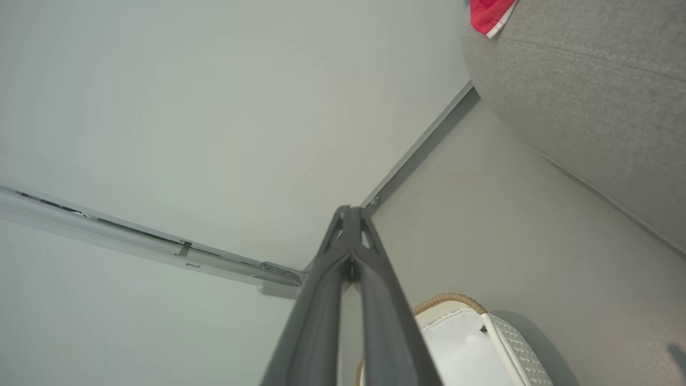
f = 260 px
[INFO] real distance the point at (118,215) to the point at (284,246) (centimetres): 48
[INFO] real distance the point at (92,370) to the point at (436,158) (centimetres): 91
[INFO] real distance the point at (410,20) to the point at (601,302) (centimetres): 60
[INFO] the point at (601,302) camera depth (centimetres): 35
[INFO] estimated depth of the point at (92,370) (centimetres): 47
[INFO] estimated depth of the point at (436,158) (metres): 0.74
